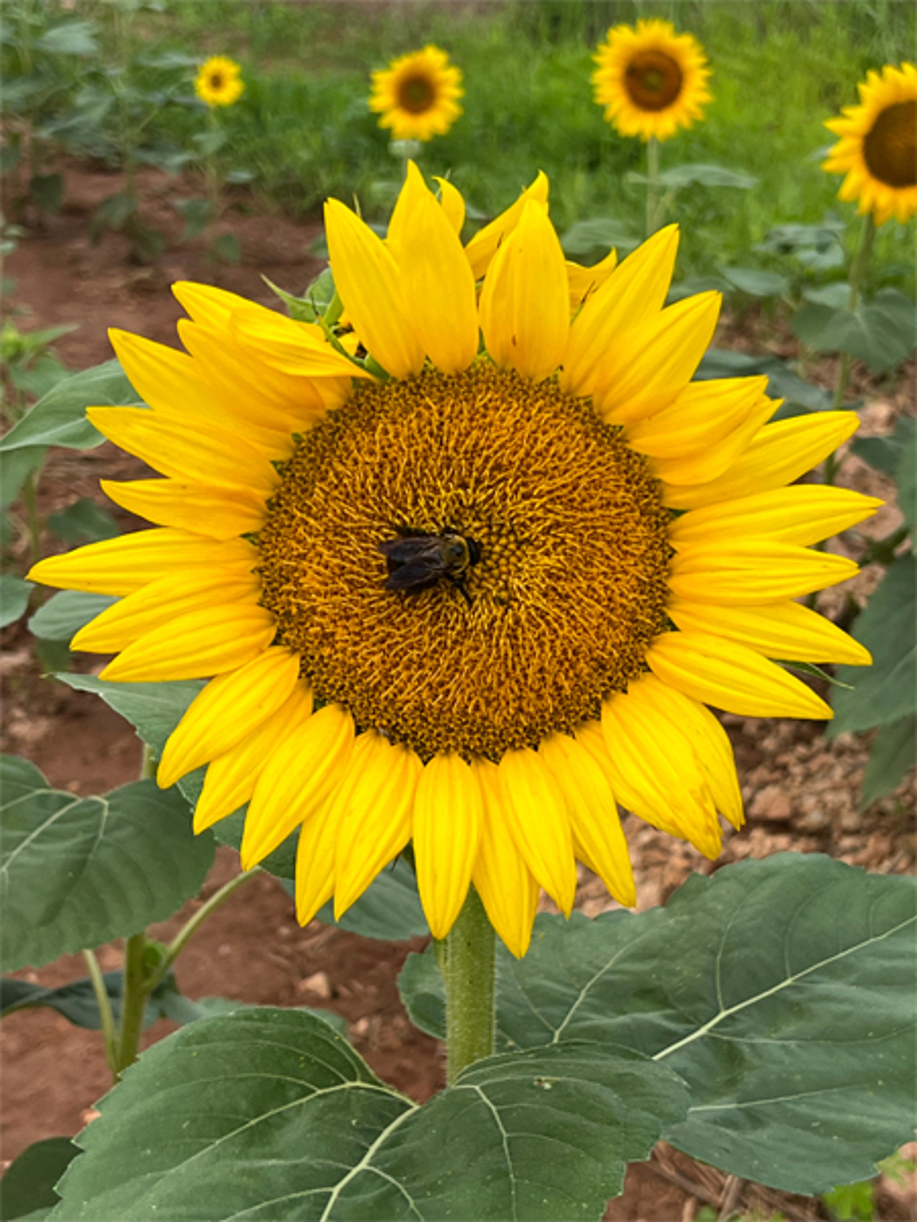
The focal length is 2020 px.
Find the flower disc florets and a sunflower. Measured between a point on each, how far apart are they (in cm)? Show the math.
Flower disc florets: at (508, 601), depth ~ 43.5 cm
Sunflower: at (465, 561), depth ~ 42.9 cm
Offset across the image ~ 1.3 cm
Depth offset = 43.5 - 42.9 = 0.6 cm
Straight-line distance = sqrt(offset across the image**2 + depth offset**2) = sqrt(1.3**2 + 0.6**2) = 1.4 cm
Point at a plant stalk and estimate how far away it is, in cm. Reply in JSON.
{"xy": [469, 988], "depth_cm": 46.8}
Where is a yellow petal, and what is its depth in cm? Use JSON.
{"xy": [141, 561], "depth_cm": 42.5}
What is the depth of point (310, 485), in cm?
43.8
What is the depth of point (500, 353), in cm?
42.9
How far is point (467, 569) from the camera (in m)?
0.44
